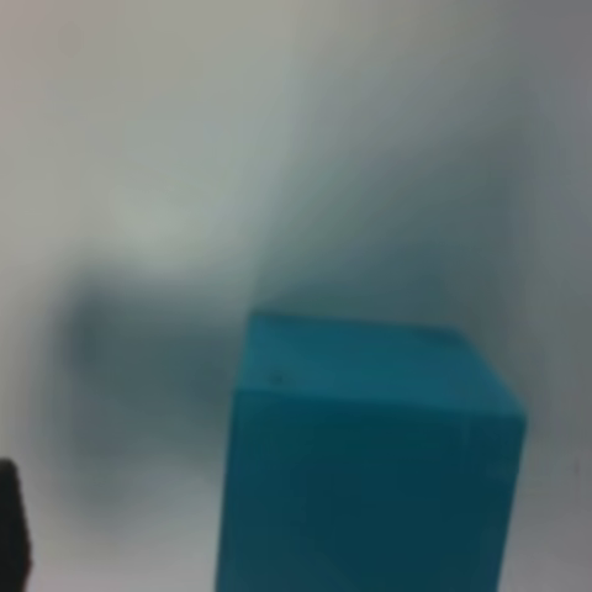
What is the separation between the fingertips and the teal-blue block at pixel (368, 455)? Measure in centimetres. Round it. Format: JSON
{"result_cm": 2}

